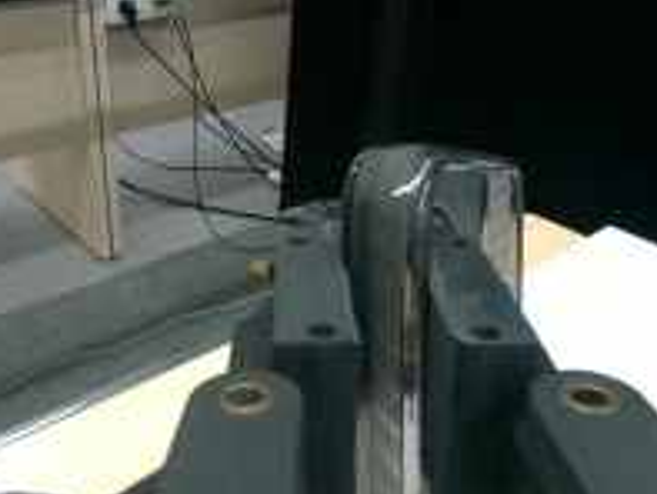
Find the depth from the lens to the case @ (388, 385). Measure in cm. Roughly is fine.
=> 10 cm.
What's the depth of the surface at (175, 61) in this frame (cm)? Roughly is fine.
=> 166 cm.
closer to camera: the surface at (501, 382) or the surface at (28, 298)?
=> The surface at (501, 382).
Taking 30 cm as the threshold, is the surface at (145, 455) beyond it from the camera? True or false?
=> True.
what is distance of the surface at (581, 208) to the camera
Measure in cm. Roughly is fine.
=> 128 cm.
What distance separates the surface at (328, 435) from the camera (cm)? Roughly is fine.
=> 8 cm.
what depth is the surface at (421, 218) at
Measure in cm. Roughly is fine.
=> 10 cm.
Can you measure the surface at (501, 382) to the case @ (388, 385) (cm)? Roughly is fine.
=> 2 cm.
